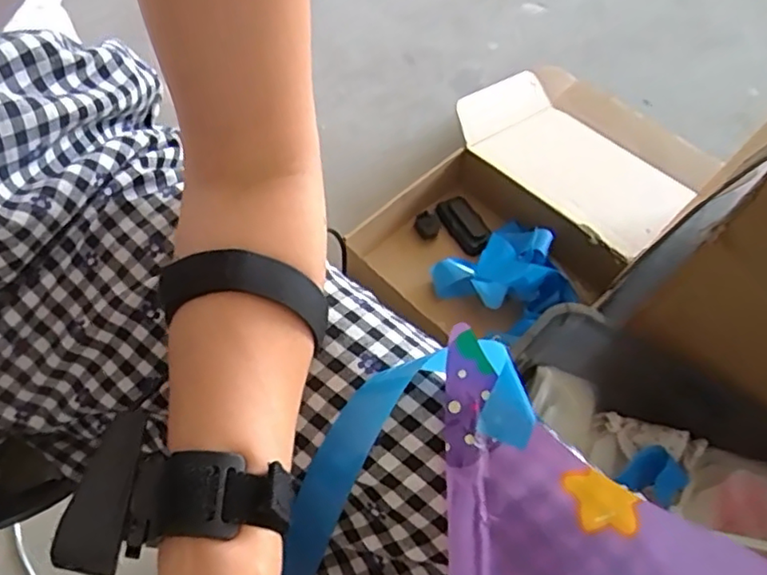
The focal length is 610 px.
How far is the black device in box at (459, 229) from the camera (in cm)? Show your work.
Opposite edges: (438, 202), (481, 252)
Actual span ≈ 10.4 cm
Span in the image = √((481 − 438)² + (252 − 202)²) = 66 px
Distance = focal length × actual span / span in the image = 610 × 10.4 / 66 = 96.1 cm
